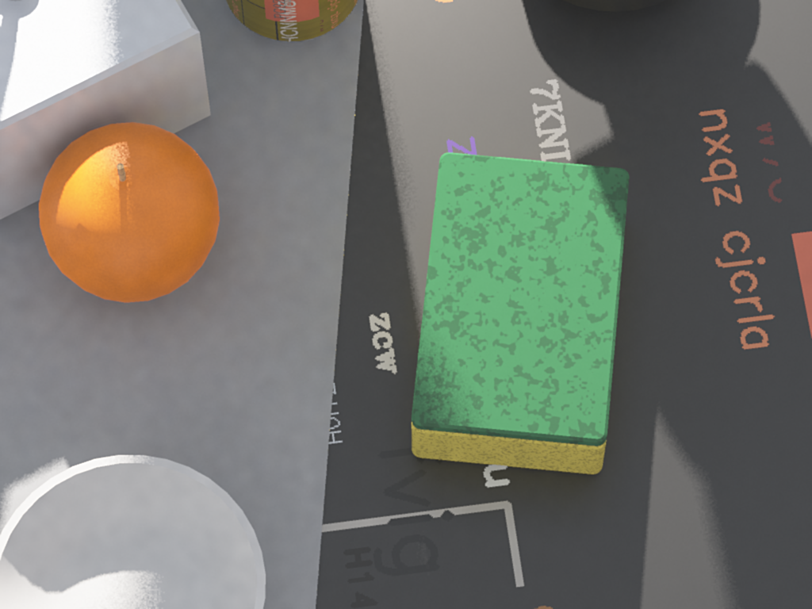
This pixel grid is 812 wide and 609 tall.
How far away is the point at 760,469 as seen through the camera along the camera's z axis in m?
1.207

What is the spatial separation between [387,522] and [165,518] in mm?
79

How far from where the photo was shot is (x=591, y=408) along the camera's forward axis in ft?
3.862

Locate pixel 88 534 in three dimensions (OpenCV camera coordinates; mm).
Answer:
(-112, 81, 1191)

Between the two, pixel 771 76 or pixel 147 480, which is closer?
pixel 147 480

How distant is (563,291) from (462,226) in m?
0.044

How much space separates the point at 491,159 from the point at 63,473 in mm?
190

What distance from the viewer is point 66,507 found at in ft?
3.890

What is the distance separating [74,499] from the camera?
1.185m

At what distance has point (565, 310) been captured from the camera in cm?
119.1

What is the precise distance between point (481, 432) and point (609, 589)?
2.89 inches

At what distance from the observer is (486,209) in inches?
47.47

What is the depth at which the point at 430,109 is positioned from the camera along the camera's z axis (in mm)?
1261

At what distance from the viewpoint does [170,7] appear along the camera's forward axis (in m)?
1.195

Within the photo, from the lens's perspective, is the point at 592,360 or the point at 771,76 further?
the point at 771,76

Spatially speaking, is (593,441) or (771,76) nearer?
(593,441)

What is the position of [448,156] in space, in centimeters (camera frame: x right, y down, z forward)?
(1.5, -5.3, 121.4)

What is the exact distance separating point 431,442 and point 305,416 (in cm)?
5.1

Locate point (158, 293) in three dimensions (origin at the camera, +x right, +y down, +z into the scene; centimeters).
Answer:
(-8.8, -0.4, 120.4)

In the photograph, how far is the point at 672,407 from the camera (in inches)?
47.87

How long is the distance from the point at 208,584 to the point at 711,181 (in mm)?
241
